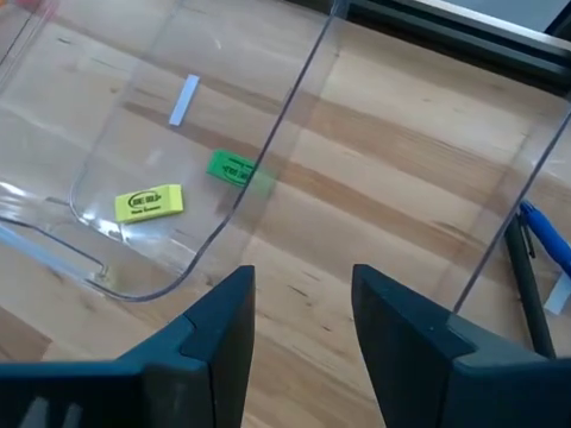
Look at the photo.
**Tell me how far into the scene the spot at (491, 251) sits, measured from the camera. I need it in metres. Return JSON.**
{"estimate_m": 0.26}

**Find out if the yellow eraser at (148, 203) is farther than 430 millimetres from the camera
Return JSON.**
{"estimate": false}

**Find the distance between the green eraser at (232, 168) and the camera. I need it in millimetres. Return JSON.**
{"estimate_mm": 279}

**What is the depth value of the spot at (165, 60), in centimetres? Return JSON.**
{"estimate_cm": 31}

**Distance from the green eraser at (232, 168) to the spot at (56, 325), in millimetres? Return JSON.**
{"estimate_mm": 173}

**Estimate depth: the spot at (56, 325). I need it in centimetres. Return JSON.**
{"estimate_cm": 27}

